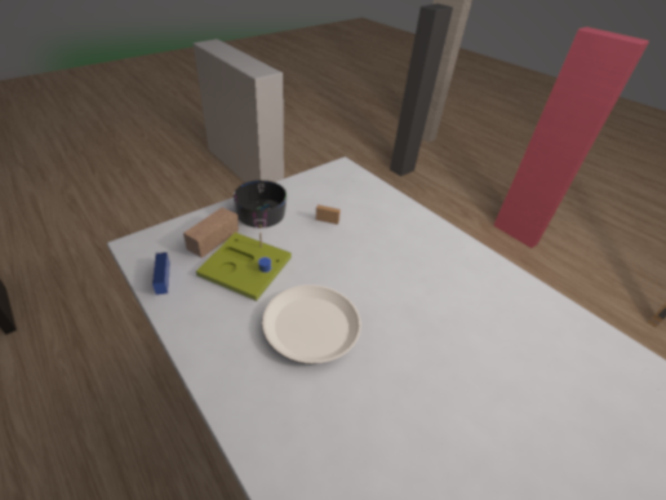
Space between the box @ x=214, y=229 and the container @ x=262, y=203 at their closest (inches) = 0.8
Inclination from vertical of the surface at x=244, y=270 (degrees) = 90
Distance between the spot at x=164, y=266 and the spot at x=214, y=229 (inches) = 5.0
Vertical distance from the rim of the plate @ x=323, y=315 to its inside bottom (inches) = 0.6
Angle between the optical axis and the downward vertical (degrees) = 49
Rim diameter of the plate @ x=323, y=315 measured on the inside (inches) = 6.4
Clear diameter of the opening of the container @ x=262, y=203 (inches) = 4.7
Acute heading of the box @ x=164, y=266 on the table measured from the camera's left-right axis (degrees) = 76
